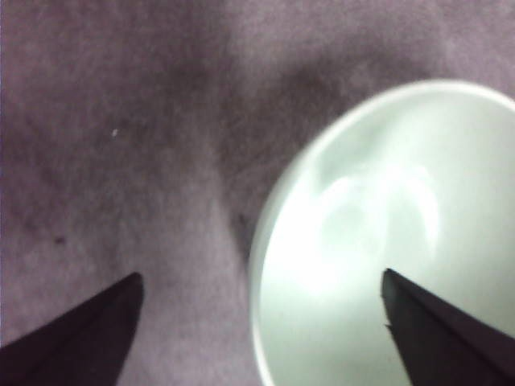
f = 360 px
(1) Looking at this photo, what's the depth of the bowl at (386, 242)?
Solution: Looks like 18.3 cm.
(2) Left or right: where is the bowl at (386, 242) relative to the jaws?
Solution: Right, as far as I can tell.
